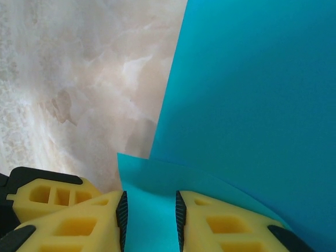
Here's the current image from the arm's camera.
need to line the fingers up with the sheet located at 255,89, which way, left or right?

Right.

